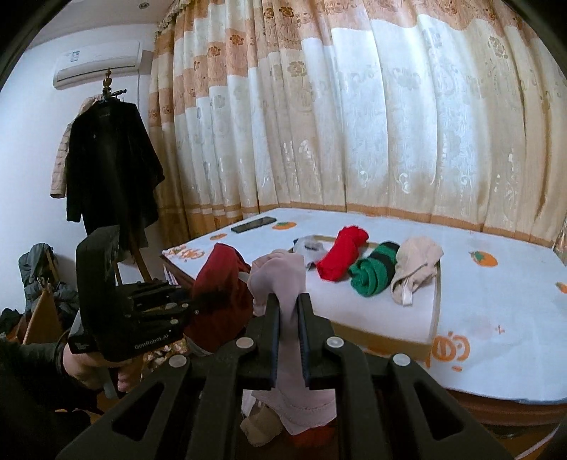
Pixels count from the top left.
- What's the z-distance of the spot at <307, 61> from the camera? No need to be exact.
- I'd say 58 centimetres.
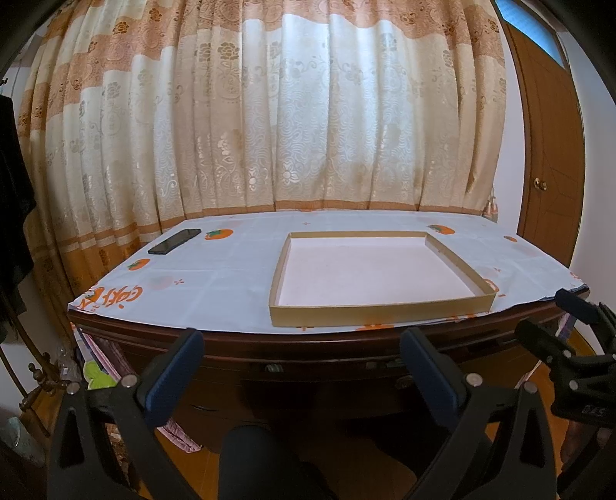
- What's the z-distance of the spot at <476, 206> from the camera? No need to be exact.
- I'd say 72 centimetres.
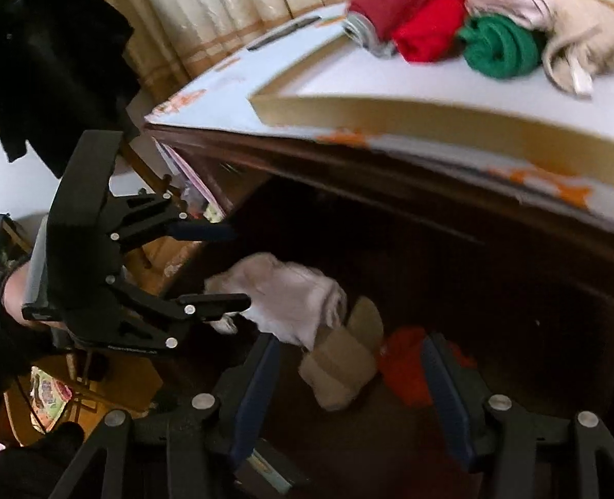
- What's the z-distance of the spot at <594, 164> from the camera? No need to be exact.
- I'd say 10 centimetres.
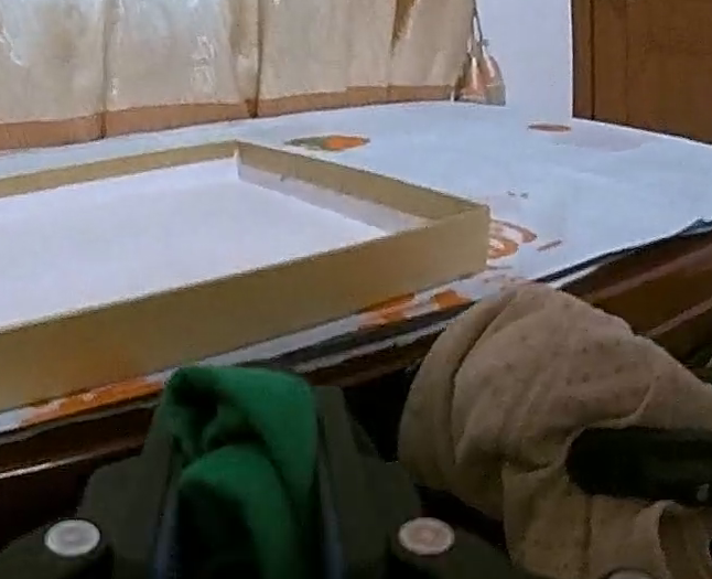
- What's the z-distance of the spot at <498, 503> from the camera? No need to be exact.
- I'd say 19 centimetres.
